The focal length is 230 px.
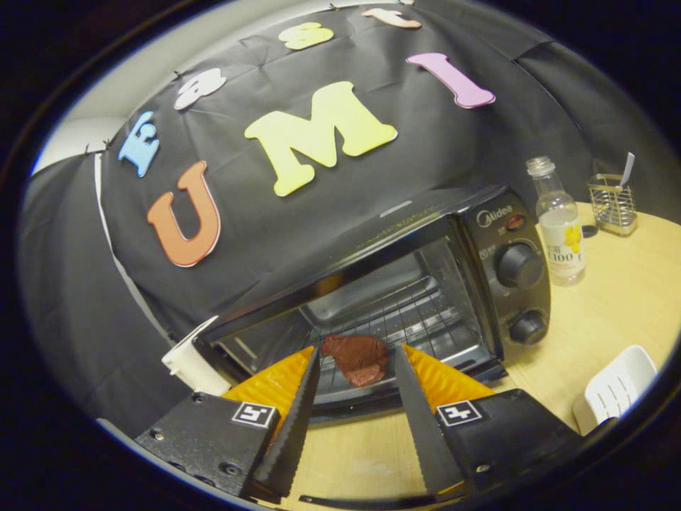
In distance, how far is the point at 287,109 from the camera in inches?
19.97

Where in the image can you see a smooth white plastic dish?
[615,389]

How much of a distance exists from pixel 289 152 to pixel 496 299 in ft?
1.900

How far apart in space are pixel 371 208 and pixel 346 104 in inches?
13.40

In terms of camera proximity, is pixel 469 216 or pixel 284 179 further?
pixel 284 179

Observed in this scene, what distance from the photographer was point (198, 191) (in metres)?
0.564

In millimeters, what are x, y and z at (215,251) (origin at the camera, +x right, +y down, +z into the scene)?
(-369, -15, 597)

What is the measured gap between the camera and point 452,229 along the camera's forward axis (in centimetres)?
14.5

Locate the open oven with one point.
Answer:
(395, 284)

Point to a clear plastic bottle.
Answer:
(557, 226)

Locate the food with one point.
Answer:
(355,358)

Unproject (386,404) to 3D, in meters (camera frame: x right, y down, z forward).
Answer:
(0.049, 0.190, 0.199)

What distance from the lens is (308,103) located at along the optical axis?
497 millimetres

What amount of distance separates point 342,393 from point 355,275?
0.190 m

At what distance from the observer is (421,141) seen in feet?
1.559

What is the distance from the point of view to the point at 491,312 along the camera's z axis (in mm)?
158

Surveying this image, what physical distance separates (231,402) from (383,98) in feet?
2.268

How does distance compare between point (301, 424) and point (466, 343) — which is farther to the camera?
point (466, 343)

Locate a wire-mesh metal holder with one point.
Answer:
[613, 206]

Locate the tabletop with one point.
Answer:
[614, 306]

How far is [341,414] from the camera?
212 millimetres

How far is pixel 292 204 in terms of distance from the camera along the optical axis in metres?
0.555

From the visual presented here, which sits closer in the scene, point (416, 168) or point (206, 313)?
point (416, 168)
